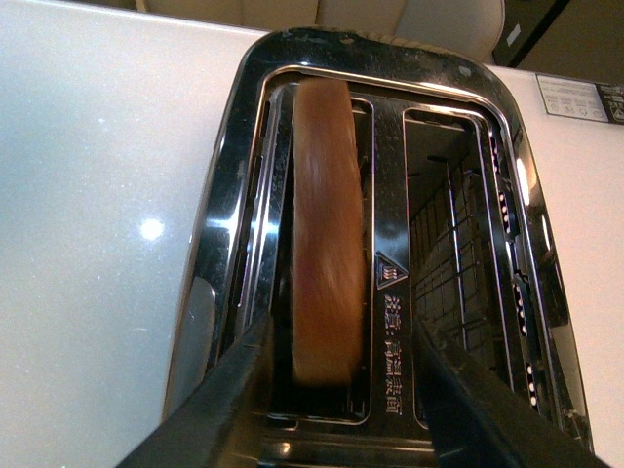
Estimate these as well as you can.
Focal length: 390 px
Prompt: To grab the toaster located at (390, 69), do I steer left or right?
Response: right

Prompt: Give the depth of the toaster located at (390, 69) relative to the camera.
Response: 0.196 metres

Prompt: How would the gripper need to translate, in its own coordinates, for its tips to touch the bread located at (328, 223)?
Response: left: 0.003 metres; up: 0.016 metres; forward: 0.025 metres

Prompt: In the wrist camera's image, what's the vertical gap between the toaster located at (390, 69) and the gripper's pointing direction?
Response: up: 0.046 metres

